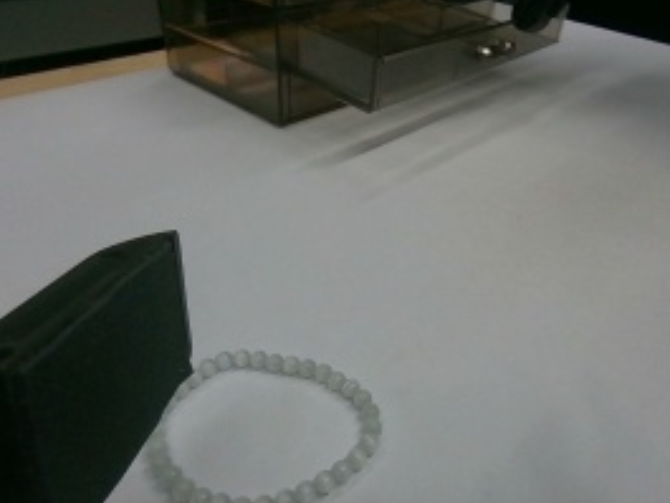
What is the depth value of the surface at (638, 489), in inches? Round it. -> Maybe 6 in.
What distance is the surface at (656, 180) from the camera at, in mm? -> Close to 306 mm.
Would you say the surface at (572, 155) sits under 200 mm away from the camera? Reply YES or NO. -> NO
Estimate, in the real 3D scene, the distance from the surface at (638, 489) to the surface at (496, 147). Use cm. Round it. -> Best guess: 23 cm.
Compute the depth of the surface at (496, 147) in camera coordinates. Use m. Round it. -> It's 0.34 m away.
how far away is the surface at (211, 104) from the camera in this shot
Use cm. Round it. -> Somewhere near 38 cm.
